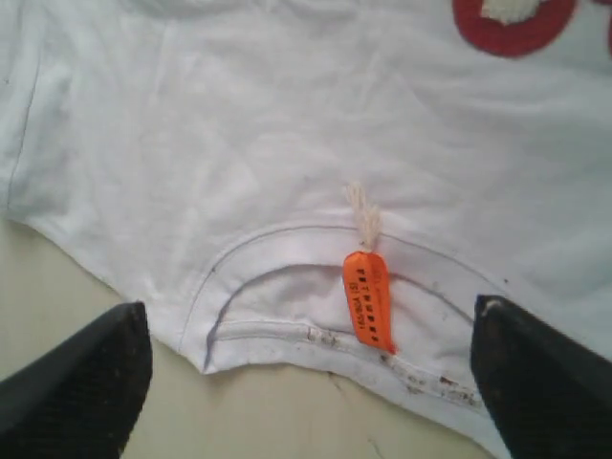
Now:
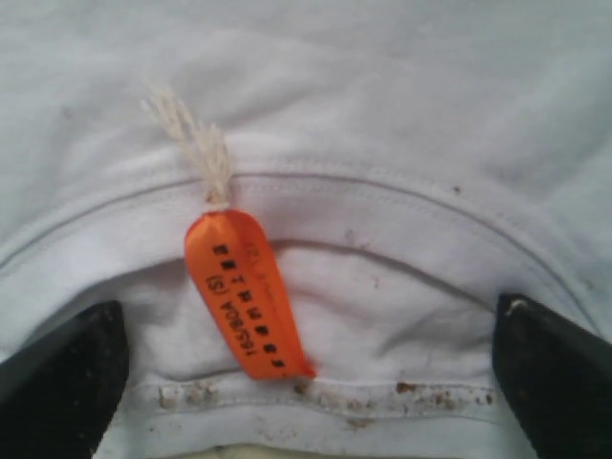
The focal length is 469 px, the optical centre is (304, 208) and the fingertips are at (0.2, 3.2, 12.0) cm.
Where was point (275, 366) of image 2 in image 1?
[373, 340]
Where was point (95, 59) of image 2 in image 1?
[327, 157]
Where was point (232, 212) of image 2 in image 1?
[372, 254]
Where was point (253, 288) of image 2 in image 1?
[372, 295]
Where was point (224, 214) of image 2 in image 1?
[367, 255]
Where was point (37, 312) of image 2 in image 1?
[263, 267]
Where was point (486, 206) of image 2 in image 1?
[521, 296]
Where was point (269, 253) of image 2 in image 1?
[386, 279]
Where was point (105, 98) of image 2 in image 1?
[326, 176]
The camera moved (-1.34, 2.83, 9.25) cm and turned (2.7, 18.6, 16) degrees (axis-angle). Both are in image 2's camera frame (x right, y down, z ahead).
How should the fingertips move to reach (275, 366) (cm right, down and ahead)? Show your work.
Same point in image 1: (373, 340)
Lens distortion: small, but the shift is too small to rely on once the turn is undone
Depth by eye ≈ 11.5 cm
Right of the camera = (x - centre x) · depth / focal length = (275 - 304) · 11.5 / 469 = -0.7 cm
Down from the camera = (y - centre y) · depth / focal length = (366 - 208) · 11.5 / 469 = 3.9 cm
Offset = (right, down, depth) - fingertips = (-0.7, 3.9, 11.5) - (0.2, 3.2, 12.0) = (-0.9, 0.7, -0.5) cm
Between the fingers? yes
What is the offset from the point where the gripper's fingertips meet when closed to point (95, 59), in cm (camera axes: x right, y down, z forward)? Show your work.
Same point in image 1: (327, 157)
Lens distortion: small
Corrected for the turn = (327, 157) rotated by (-2.7, -18.6, -16) degrees = (161, 195)
Parallax in y = 195 - 59 = 136 px
Pixels from centre = 195 - 208 = -13 px
Depth = (focal length · move down - pixels from centre · move ahead) / parallax = (469 · 2.83 - (-13) · 9.25) / 136 = (1327.27 - (-120.25)) / 136 = 1447.52 / 136 = 10.6 cm
Right of the camera = (x - centre x) · depth / focal length = (95 - 304) · 10.6 / 469 = -4.7 cm
Down from the camera = (y - centre y) · depth / focal length = (59 - 208) · 10.6 / 469 = -3.4 cm
Offset = (right, down, depth) - fingertips = (-4.7, -3.4, 10.6) - (0.2, 3.2, 12.0) = (-4.9, -6.6, -1.4) cm
Between the fingers? no
